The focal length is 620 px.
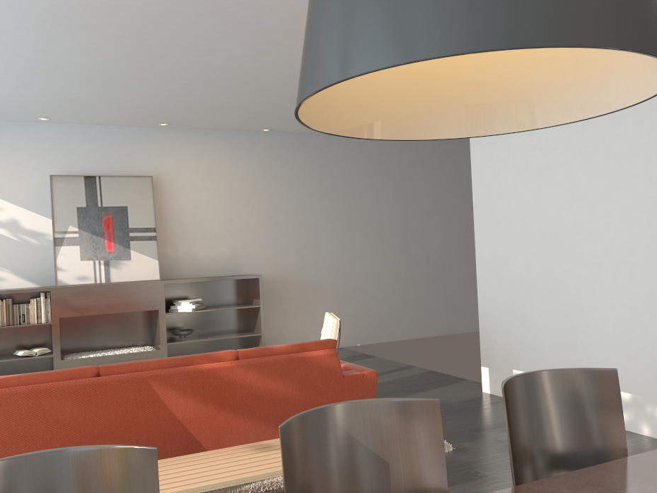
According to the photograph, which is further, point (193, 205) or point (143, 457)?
point (193, 205)

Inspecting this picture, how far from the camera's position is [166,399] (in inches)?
132

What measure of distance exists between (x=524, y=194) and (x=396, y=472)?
4.09m

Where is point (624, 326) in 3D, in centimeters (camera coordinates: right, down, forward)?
(214, 58, 453)

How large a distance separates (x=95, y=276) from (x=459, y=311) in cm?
567

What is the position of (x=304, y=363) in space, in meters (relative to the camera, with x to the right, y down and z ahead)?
(-0.14, 0.70, 3.70)

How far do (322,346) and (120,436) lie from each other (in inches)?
49.5

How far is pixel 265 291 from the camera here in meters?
8.74

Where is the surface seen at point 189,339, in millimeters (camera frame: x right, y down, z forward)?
(-1734, 1157, 7781)

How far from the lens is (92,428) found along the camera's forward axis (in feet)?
10.5

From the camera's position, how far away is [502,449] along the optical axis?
4.24m

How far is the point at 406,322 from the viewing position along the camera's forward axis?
974 centimetres

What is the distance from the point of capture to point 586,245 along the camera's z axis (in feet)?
15.8

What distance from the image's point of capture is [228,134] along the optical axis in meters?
8.58

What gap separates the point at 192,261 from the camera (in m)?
8.31

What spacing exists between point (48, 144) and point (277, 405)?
17.9 feet

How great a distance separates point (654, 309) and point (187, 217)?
579 cm

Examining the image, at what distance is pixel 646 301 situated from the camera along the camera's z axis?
14.3 feet

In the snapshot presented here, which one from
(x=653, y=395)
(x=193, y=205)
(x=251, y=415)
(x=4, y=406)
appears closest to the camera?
(x=4, y=406)

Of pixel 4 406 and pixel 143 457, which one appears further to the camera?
pixel 4 406

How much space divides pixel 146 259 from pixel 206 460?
194 inches

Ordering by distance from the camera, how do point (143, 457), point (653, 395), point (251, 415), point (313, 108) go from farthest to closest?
point (653, 395) → point (251, 415) → point (143, 457) → point (313, 108)

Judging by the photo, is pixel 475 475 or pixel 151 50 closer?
pixel 475 475
